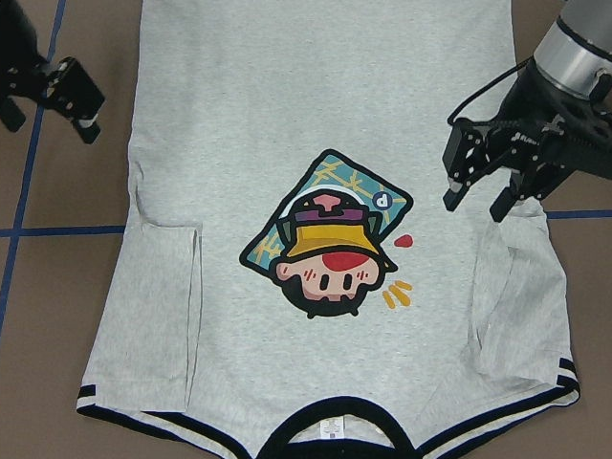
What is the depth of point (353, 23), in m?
0.959
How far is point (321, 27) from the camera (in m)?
0.953
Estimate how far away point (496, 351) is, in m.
0.761
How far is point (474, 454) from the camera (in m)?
0.728
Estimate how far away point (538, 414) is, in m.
0.748
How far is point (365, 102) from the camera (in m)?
0.904
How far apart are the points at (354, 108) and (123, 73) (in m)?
0.321
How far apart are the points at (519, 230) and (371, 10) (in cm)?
38.4
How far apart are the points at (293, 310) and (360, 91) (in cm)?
30.8
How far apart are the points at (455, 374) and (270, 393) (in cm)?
21.2
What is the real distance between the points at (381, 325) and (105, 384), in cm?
31.2
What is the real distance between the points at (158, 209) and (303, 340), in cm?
24.7
